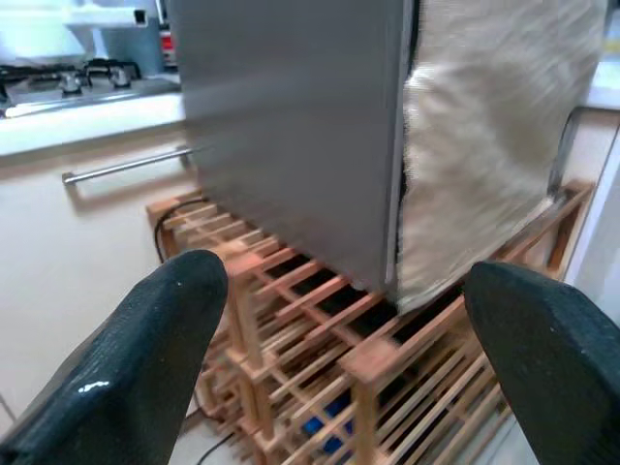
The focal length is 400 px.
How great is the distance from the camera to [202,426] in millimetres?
935

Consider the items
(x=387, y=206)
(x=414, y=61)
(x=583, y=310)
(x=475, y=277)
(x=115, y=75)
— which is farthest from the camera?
(x=115, y=75)

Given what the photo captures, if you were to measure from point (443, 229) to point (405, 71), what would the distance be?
144 millimetres

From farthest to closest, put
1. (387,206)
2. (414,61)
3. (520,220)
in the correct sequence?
1. (520,220)
2. (387,206)
3. (414,61)

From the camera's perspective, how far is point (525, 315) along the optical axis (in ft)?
0.251

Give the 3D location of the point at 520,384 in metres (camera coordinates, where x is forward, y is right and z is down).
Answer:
(0.078, 0.041, 0.030)

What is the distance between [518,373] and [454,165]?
0.902ft

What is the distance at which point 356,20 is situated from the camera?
30.6 centimetres

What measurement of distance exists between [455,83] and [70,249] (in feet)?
1.898

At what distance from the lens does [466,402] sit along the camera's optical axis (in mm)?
713

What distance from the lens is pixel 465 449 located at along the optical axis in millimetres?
872

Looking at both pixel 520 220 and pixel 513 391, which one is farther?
pixel 520 220

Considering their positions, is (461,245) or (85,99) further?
(85,99)

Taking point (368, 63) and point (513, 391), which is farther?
point (368, 63)

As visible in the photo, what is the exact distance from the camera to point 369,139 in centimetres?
34.6

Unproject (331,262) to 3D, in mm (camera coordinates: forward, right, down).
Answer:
(472, 23, 36)

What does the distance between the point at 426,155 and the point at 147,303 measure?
0.277 metres

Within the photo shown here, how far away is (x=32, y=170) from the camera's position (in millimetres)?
526

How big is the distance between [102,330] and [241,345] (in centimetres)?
52.3

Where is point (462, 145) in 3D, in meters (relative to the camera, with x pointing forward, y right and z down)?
(0.324, 0.123, -0.071)

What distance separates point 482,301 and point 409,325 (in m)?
0.326

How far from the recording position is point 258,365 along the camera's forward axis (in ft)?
1.850

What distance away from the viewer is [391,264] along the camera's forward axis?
380 mm
